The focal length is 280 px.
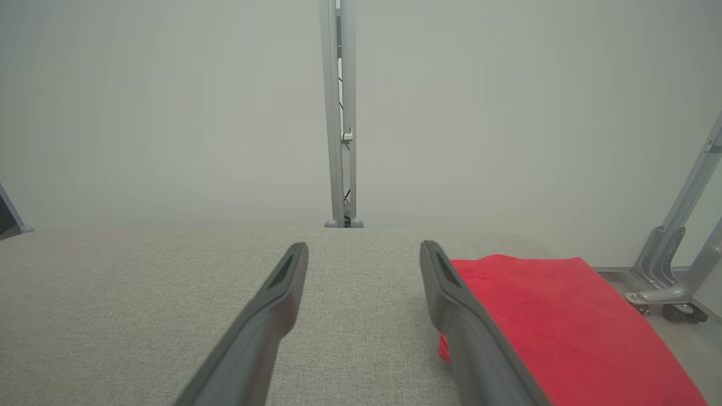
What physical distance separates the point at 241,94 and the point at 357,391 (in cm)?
71.1

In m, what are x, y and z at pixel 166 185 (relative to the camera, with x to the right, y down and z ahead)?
(-0.550, -0.106, 0.784)

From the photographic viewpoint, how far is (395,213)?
822 mm

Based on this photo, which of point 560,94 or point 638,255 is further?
point 638,255

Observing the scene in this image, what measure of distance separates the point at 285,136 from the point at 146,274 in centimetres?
47.1

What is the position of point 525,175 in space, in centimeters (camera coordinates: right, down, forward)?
(45.8, -13.1, 75.7)

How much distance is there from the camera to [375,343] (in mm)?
282

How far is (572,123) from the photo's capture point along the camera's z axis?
69.6 cm

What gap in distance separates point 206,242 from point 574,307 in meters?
0.511

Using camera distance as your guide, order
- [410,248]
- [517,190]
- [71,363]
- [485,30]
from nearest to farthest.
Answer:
[71,363]
[410,248]
[485,30]
[517,190]

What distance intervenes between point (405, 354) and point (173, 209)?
0.822 metres

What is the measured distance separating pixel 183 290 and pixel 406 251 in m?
0.312

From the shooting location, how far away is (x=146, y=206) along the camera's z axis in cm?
81.0

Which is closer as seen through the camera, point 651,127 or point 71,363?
point 71,363

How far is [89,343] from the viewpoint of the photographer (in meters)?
0.277

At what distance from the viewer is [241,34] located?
2.089 feet

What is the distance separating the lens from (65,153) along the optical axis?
74.0 centimetres

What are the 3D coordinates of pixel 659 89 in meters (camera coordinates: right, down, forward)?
(0.751, -0.330, 0.651)

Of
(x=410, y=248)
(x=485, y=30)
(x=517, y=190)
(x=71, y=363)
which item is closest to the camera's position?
(x=71, y=363)

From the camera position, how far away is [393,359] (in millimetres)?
267

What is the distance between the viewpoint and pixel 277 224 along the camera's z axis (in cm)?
83.5

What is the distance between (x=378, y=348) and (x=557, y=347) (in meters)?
0.157

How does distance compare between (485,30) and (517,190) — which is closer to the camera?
(485,30)
